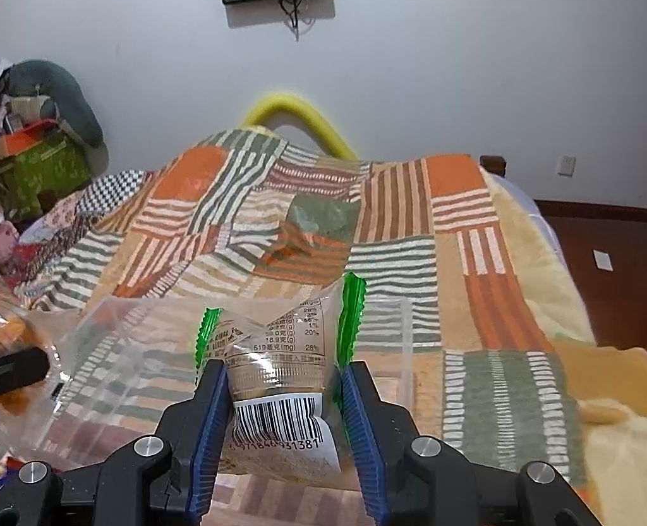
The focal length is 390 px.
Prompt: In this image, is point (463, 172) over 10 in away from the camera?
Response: yes

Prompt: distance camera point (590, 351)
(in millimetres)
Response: 282 mm

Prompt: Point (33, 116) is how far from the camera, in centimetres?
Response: 127.8 cm

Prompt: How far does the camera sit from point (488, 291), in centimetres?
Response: 41.2 cm

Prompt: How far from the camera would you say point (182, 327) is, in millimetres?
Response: 374 mm

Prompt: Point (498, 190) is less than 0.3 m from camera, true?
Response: no

